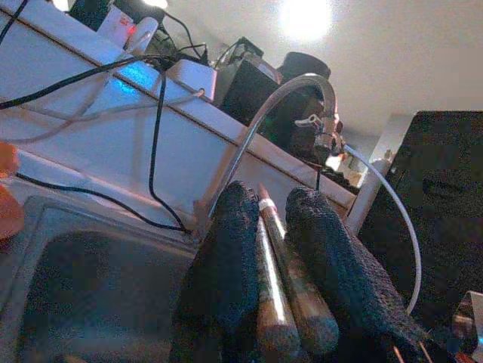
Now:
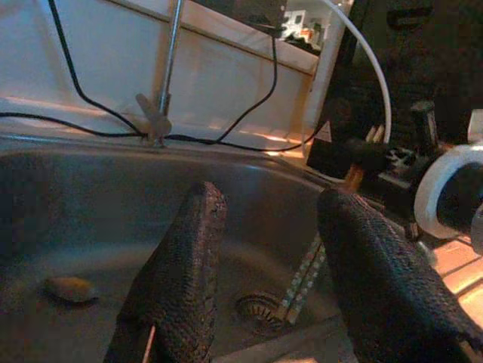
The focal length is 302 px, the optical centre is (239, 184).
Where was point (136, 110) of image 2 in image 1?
[186, 209]
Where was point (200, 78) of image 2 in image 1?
hidden
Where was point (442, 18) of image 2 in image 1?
[473, 199]
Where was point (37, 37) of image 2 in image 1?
[132, 137]
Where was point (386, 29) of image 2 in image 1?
[422, 192]
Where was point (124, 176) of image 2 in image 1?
[160, 268]
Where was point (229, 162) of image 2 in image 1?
hidden
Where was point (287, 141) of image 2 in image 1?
hidden
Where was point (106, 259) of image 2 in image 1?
[116, 347]
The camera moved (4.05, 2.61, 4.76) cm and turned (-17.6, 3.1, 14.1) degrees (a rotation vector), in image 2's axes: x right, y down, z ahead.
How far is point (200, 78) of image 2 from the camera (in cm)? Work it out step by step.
Match in image 1: hidden, so can't triangulate
Depth ~ 59.2 cm
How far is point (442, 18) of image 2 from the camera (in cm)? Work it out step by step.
Match in image 1: (473, 199)
Lens distortion: too large to triangulate
Depth ~ 43.4 cm
